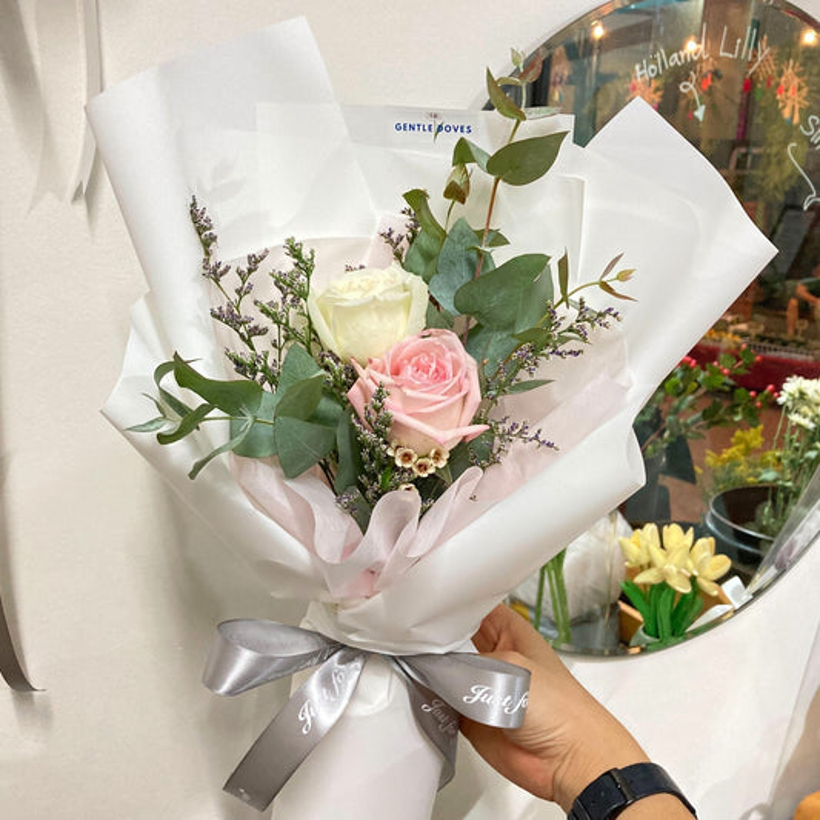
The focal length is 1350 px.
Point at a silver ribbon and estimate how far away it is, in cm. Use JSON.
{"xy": [336, 688], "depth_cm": 69.7}
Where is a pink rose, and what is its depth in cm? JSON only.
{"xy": [423, 391], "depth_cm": 62.3}
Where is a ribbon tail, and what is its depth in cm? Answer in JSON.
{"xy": [296, 730], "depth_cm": 68.2}
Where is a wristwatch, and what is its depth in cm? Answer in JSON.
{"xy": [623, 791], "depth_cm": 72.9}
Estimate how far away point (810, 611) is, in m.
0.976
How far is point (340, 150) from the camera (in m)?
0.718
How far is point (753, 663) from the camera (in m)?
0.967
